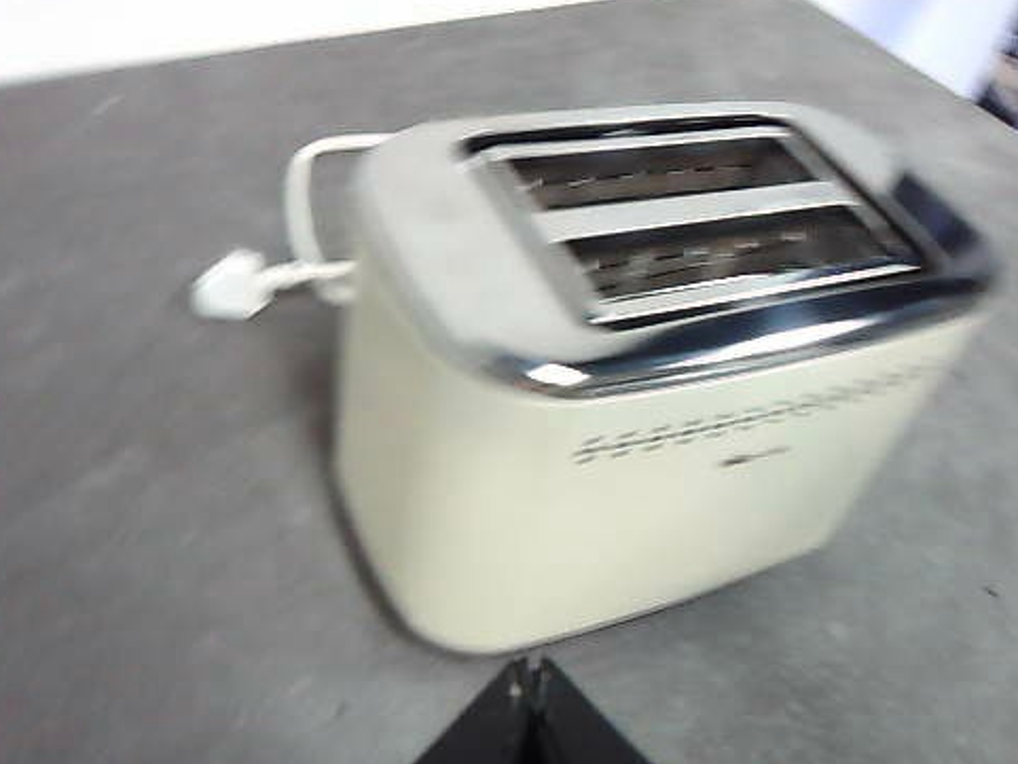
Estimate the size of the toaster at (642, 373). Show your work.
Physical size: about 25.9 cm
Endpoints: (337, 394), (960, 352)
Size in pixels = sqrt((960 - 337)^2 + (394 - 352)^2) = 624 px
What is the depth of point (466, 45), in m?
0.84
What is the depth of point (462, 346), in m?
0.29
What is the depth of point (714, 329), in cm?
32.0
